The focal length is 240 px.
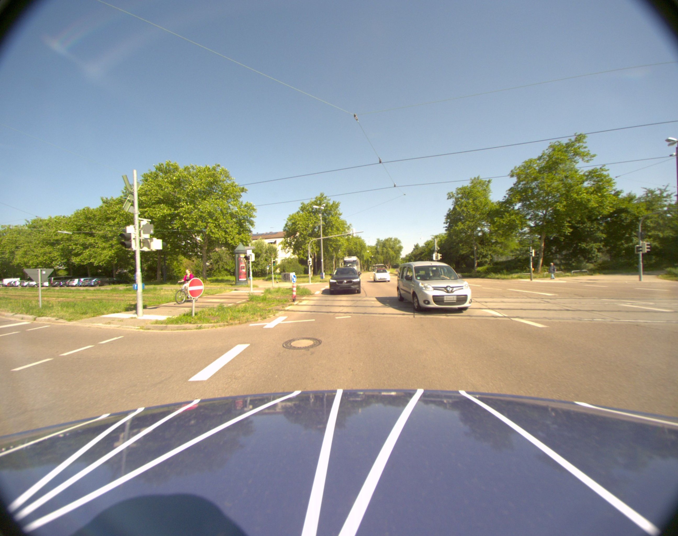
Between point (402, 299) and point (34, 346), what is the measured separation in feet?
36.4

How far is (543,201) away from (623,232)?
41.0 feet

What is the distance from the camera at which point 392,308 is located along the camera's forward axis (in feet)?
30.9

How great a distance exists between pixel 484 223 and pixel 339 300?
114 ft

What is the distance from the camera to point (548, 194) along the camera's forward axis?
27789mm

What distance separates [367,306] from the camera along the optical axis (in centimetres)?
1005

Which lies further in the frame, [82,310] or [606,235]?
[606,235]

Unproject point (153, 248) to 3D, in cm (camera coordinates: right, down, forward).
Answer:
(-685, -80, 872)

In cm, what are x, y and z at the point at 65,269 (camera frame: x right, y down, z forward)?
(-7101, -28, 6155)

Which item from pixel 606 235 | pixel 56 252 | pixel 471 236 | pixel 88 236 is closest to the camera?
pixel 606 235

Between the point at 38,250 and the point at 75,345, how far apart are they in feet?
232

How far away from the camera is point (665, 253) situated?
27422mm

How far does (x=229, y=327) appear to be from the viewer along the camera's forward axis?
6890mm

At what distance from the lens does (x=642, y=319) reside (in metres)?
6.54

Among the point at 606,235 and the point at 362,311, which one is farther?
the point at 606,235

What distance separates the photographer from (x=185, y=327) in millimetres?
6710

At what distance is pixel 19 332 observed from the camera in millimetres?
7354

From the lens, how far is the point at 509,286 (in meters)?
16.3

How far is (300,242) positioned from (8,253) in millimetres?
88580

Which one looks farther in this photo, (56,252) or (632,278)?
(56,252)

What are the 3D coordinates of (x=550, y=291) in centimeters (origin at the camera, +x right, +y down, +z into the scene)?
(1144, 115, 1294)

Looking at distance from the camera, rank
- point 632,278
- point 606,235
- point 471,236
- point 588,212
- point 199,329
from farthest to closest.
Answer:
point 471,236
point 606,235
point 588,212
point 632,278
point 199,329

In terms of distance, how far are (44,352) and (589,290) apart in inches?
867
